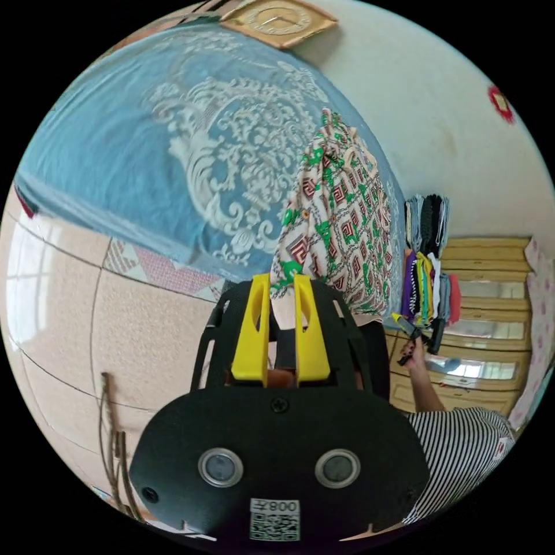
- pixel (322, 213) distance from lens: 243 millimeters
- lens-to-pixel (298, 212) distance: 223 millimeters
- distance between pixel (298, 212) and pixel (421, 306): 857 millimeters
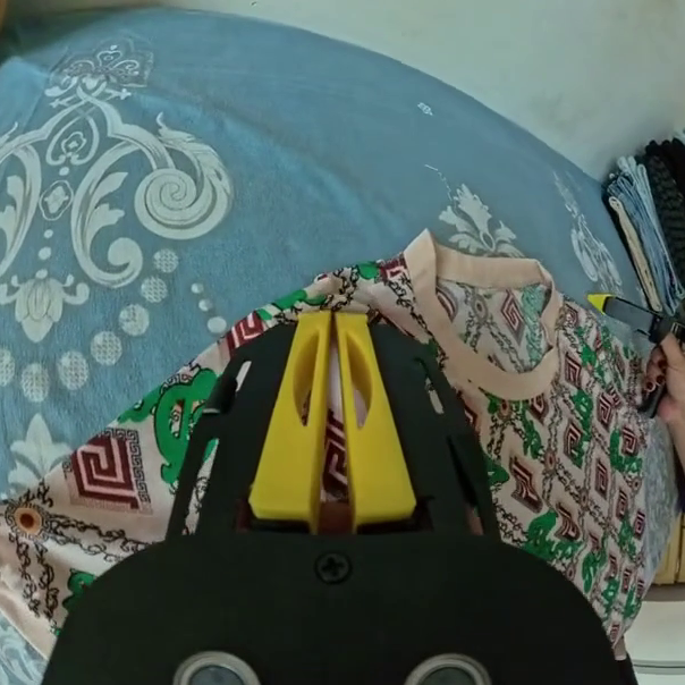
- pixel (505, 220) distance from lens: 311 millimeters
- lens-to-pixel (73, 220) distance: 133 millimeters
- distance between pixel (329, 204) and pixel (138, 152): 137 millimeters
